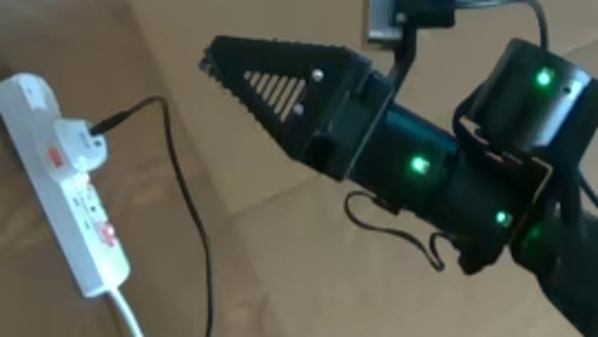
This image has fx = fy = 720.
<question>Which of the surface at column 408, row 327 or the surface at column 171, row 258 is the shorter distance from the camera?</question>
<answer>The surface at column 171, row 258</answer>
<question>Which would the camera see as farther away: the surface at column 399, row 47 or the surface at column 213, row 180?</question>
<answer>The surface at column 213, row 180</answer>
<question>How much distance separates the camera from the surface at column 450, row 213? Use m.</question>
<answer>Approximately 0.435 m</answer>
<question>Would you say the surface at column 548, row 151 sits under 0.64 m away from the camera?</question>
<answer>Yes</answer>
